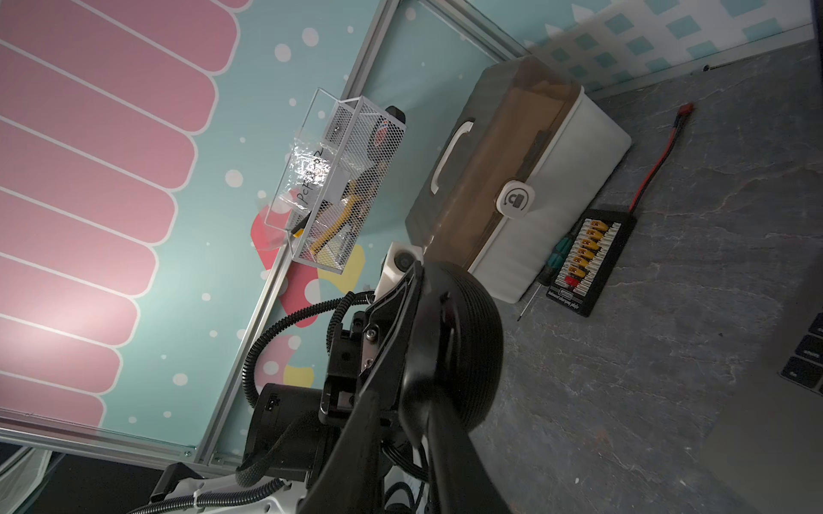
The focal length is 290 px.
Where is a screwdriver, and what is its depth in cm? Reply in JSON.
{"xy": [555, 261], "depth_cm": 46.4}
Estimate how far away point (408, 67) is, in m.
0.56
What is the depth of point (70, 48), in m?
0.46
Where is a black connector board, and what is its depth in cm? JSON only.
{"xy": [601, 229], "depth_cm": 41.3}
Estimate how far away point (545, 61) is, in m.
0.58
